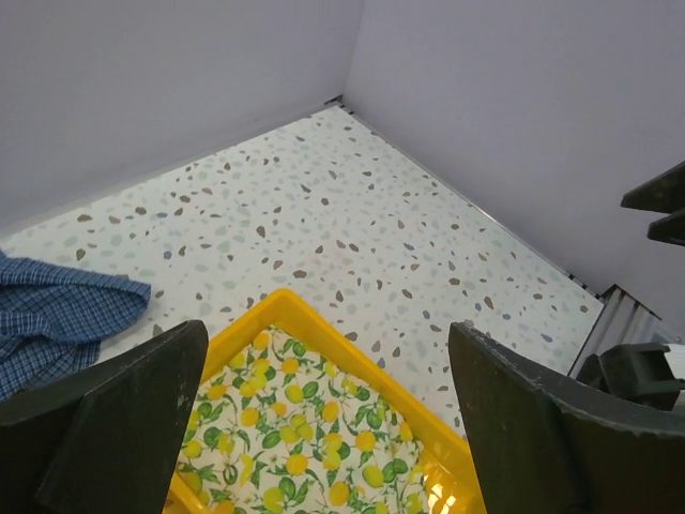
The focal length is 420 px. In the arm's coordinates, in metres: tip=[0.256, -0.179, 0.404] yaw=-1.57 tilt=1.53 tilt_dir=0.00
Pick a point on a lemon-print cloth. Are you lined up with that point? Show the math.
Lemon-print cloth: pixel (289, 434)
Spot straight below the gripper: (260, 511)
Gap right in the image ≈ 0.022 m
Gap up in the image ≈ 0.073 m
Image right, in the arm's axes = (cos(yaw), sin(yaw)) = (cos(-1.57), sin(-1.57)) = (0.001, -1.000)
Image up, in the arm's axes = (-sin(yaw), cos(yaw)) = (1.000, 0.001)
Move = gap right × image right + gap up × image up = 0.022 × (0.001, -1.000) + 0.073 × (1.000, 0.001) = (0.073, -0.022) m
New position = tip + move = (0.256, -0.179) + (0.073, -0.022) = (0.329, -0.201) m
Length of the move = √(0.073² + (-0.022)²) = 0.076 m
Lined up (within 0.02 m)? 0.076 ≥ 0.02, so no
